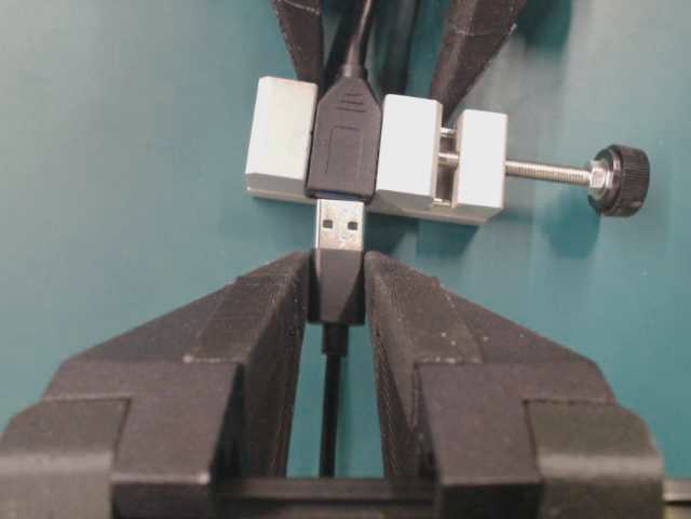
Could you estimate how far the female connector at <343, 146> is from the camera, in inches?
About 6.5 inches from the camera.
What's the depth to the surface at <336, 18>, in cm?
The surface at <336, 18> sits about 19.4 centimetres away.
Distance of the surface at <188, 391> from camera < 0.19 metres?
Yep.
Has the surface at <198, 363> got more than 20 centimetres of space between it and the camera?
Nope.
